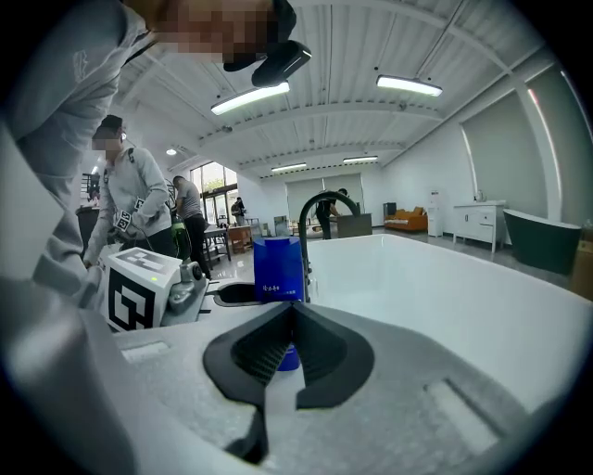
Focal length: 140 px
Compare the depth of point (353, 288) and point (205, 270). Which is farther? Point (205, 270)
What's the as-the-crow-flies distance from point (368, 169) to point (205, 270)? 6.03 m
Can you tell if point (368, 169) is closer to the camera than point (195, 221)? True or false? False
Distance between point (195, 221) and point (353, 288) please 2.05 m
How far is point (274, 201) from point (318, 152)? 2.44 m
